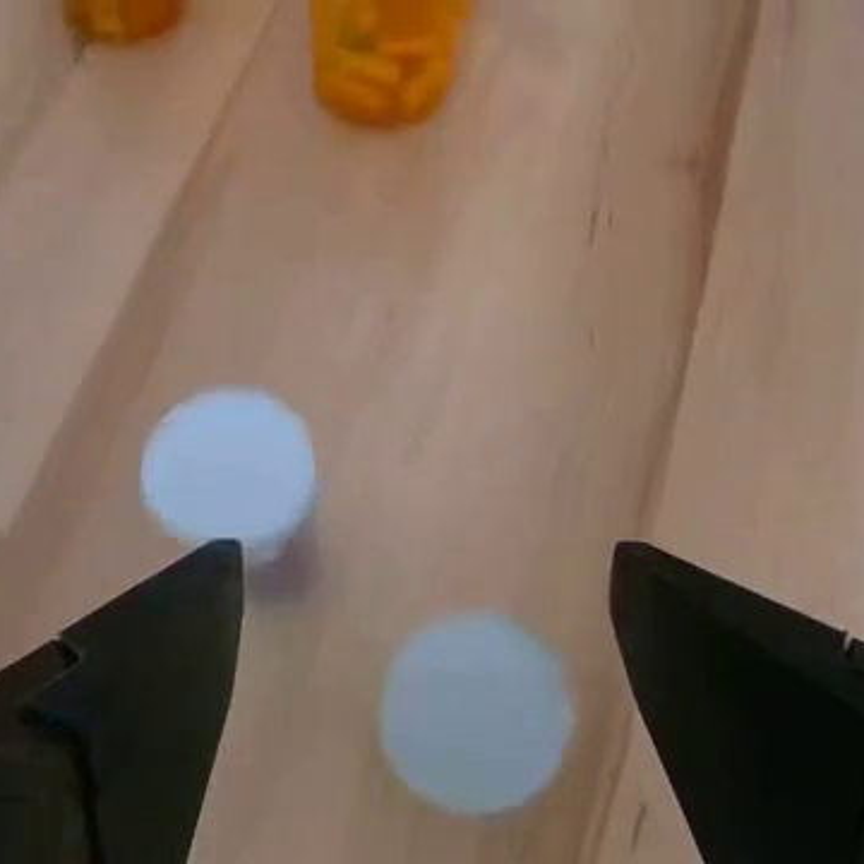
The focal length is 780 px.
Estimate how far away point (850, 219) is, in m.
0.208
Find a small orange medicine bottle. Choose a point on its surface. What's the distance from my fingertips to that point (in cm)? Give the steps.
Where the fingertips would meet: pixel (439, 569), depth ≈ 10.9 cm
Small orange medicine bottle: pixel (382, 39), depth ≈ 20.2 cm
Forward = object depth - fingertip depth = 20.2 - 10.9 = 9.3 cm
Right of the fingertips ≈ -0.6 cm
Down from the fingertips ≈ -12.2 cm
Total distance = sqrt(forward^2 + right^2 + down^2) = sqrt(9.3^2 + (-0.6)^2 + (-12.2)^2) = 15.4 cm
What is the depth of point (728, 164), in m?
0.213
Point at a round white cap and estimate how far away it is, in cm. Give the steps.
Position in the image: (478, 716)
Opposite edges: (405, 645), (546, 786)
Apparent span = sqrt((546 - 405)^2 + (786 - 645)^2) = 199 px
Actual span ≈ 2.6 cm
Distance = focal length * actual span / apparent span = 780 * 2.6 / 199 = 10.2 cm
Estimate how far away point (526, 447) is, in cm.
18.5
